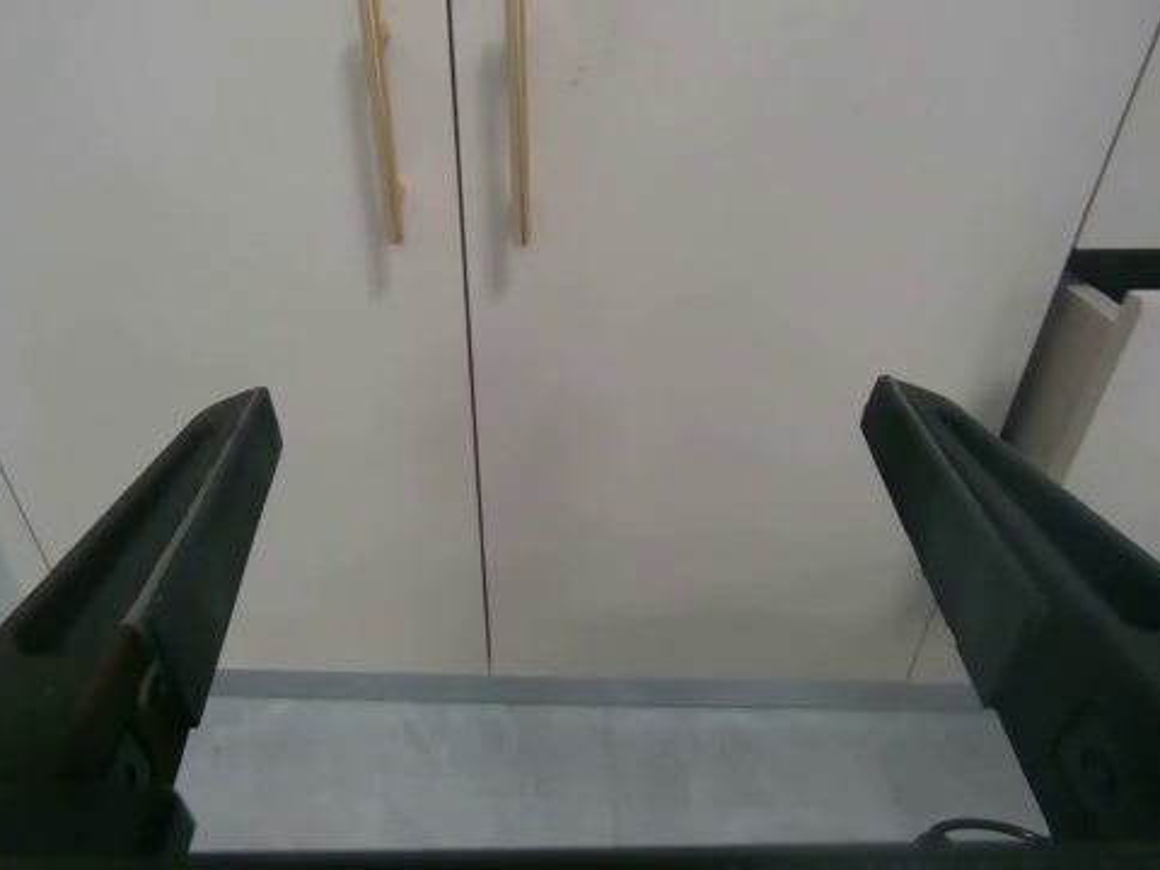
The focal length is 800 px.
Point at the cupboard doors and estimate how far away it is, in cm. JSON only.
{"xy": [716, 315], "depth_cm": 52.3}
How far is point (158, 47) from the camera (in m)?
0.440
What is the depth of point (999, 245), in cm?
49.1
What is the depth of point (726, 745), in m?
0.782
